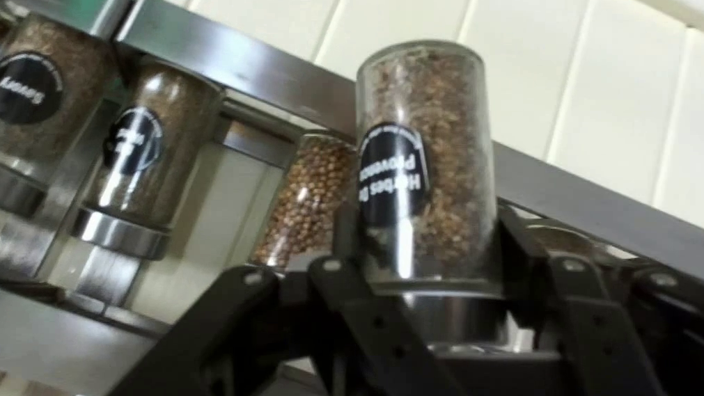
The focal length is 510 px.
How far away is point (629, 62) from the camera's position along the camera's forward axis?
0.37 meters

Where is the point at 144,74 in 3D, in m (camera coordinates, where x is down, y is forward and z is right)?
(-0.057, 0.228, -0.095)

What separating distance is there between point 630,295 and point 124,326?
0.565ft

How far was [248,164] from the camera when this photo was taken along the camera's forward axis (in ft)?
0.97

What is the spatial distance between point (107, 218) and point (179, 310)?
0.07 meters

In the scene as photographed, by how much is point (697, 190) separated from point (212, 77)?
337mm

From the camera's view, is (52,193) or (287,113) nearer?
(287,113)

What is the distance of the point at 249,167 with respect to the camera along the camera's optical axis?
29.5 cm

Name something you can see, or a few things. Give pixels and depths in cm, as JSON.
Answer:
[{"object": "herb jar", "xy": [163, 140], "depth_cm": 22.7}]

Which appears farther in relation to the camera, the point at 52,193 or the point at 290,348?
the point at 52,193

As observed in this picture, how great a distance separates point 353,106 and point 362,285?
0.405 feet

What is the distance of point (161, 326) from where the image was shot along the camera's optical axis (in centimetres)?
25.9

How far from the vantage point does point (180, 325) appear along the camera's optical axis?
0.10 meters

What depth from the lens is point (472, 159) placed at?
150 mm

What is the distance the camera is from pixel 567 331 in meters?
0.10

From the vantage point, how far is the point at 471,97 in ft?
0.51

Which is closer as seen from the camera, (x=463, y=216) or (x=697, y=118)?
(x=463, y=216)

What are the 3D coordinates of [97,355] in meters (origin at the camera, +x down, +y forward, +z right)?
(0.058, 0.185, -0.094)
